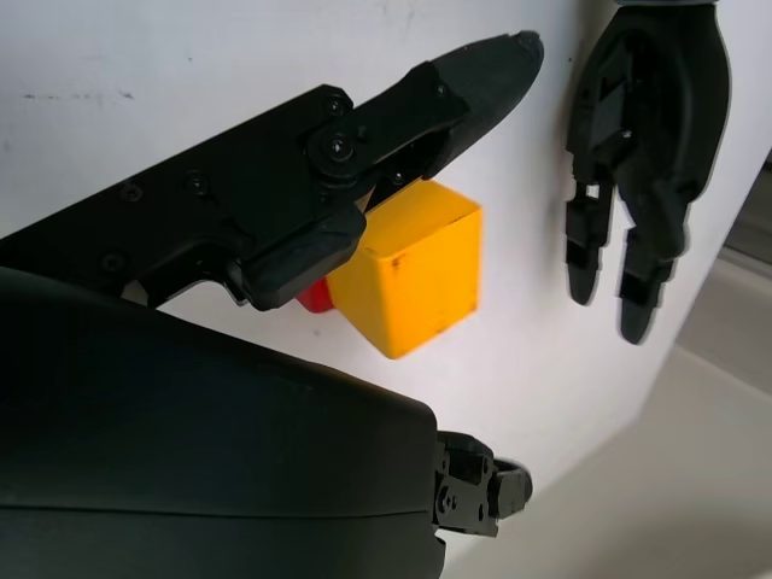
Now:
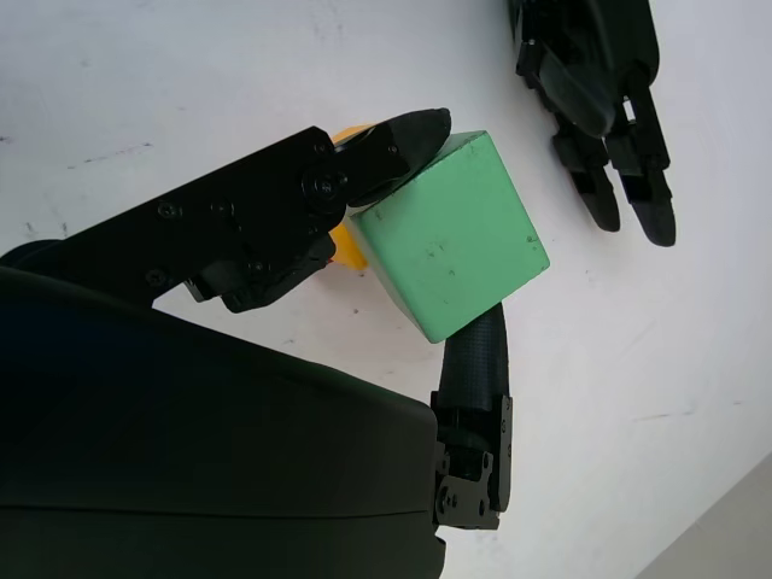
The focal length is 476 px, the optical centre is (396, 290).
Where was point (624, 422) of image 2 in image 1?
[499, 437]
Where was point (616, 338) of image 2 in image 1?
[522, 370]
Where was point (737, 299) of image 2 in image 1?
[611, 345]
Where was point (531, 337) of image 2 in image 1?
[461, 365]
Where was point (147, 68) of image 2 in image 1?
out of view
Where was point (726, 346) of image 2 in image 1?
[588, 380]
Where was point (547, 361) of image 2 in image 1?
[464, 386]
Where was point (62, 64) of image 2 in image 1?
out of view
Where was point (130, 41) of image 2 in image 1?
out of view
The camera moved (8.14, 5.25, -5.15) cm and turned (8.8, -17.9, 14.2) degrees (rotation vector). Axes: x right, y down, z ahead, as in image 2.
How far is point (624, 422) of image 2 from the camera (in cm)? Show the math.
Match in image 1: (499, 437)
Lens distortion: small
With the camera's turn undone = (499, 437) rotated by (-8.8, 17.9, -14.2) degrees = (737, 493)
Parallax in x = 737 − 624 = 113 px
Pixels from centre = 737 − 396 = 341 px
Depth = (focal length × move right − pixels from centre × move ahead) / parallax = (476 × 8.14 − 341 × (-5.15)) / 113 = (3874.64 − (-1756.15)) / 113 = 5630.79 / 113 = 49.8 cm
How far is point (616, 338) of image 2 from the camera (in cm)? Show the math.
Match in image 1: (522, 370)
Lens distortion: small
With the camera's turn undone = (522, 370) rotated by (-8.8, 17.9, -14.2) degrees = (740, 405)
Parallax in x = 740 − 616 = 124 px
Pixels from centre = 740 − 396 = 344 px
Depth = (focal length × move right − pixels from centre × move ahead) / parallax = (476 × 8.14 − 344 × (-5.15)) / 124 = (3874.64 − (-1771.6)) / 124 = 5646.24 / 124 = 45.5 cm
